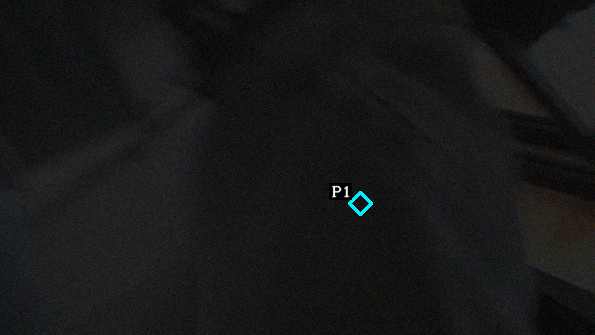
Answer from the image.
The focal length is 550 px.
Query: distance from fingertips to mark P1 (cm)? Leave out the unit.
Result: 3.2
